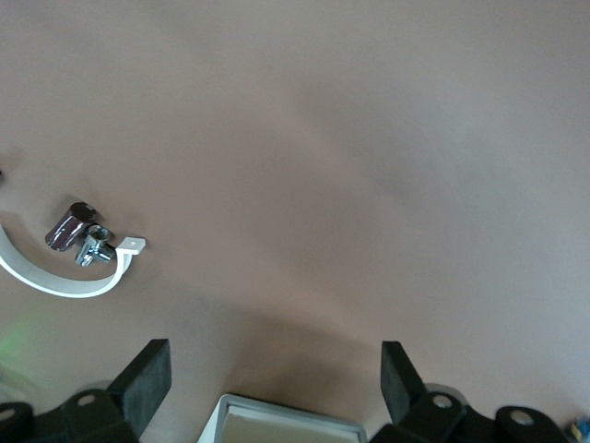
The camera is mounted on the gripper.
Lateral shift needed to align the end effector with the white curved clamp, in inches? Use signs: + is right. -13.7
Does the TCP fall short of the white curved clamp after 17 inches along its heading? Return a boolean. False
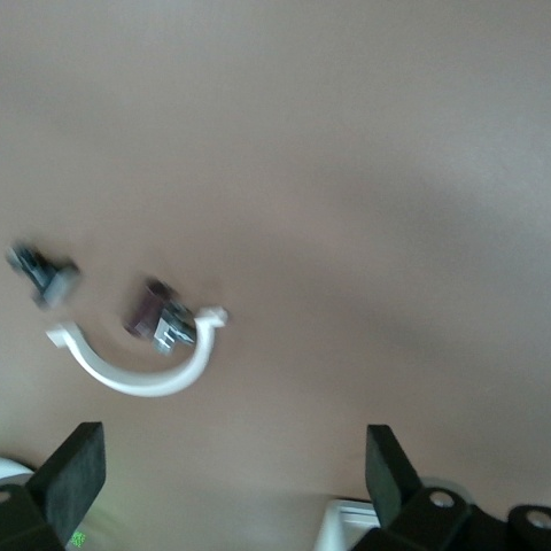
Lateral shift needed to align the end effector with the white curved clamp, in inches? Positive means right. -8.4
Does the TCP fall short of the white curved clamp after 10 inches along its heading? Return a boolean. True
